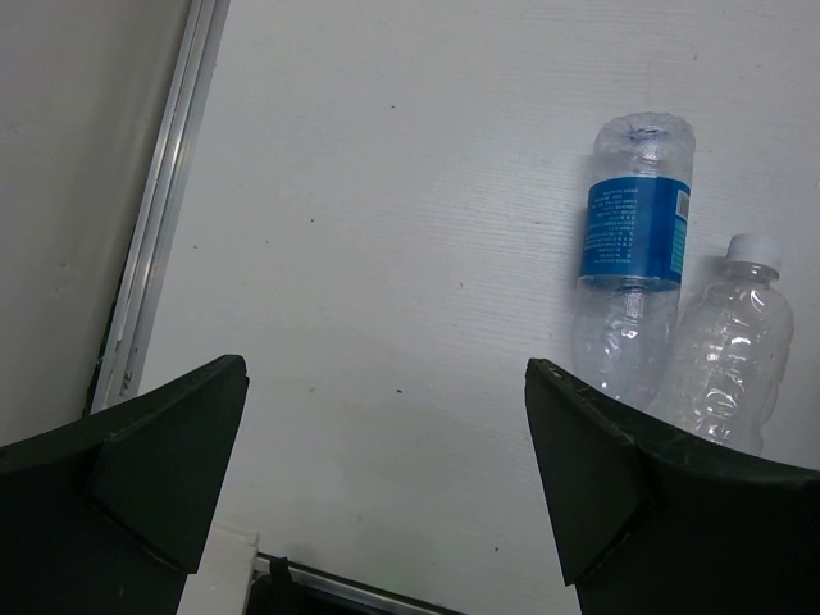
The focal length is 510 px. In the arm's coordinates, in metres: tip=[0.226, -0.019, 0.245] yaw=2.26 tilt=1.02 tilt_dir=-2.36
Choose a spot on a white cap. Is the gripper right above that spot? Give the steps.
White cap: at (759, 249)
Going straight down, the gripper lands at: (441, 374)
Offset right in the image ~ 0.203 m
Offset up in the image ~ 0.079 m
Image right, in the arm's axes = (cos(yaw), sin(yaw)) = (cos(2.26), sin(2.26)) = (-0.636, 0.772)
Image up, in the arm's axes = (-sin(yaw), cos(yaw)) = (-0.772, -0.636)
Move = offset right * image right + offset up * image up = 0.203 * (-0.636, 0.772) + 0.079 * (-0.772, -0.636) = (-0.190, 0.106) m
Goal = tip + move = (0.226, -0.019) + (-0.190, 0.106) = (0.036, 0.087) m
Length of the move = sqrt((-0.190)**2 + 0.106**2) = 0.218 m
Lined up (within 0.02 m)? 0.218 >= 0.02, so no
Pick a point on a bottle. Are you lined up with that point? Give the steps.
Bottle: at (628, 297)
Going straight down, the gripper lands at: (441, 374)
Offset right in the image ~ 0.122 m
Offset up in the image ~ 0.047 m
Image right, in the arm's axes = (cos(yaw), sin(yaw)) = (cos(2.26), sin(2.26)) = (-0.636, 0.772)
Image up, in the arm's axes = (-sin(yaw), cos(yaw)) = (-0.772, -0.636)
Move = offset right * image right + offset up * image up = 0.122 * (-0.636, 0.772) + 0.047 * (-0.772, -0.636) = (-0.114, 0.064) m
Goal = tip + move = (0.226, -0.019) + (-0.114, 0.064) = (0.112, 0.045) m
Length of the move = sqrt((-0.114)**2 + 0.064**2) = 0.131 m
Lined up (within 0.02 m)? 0.131 >= 0.02, so no
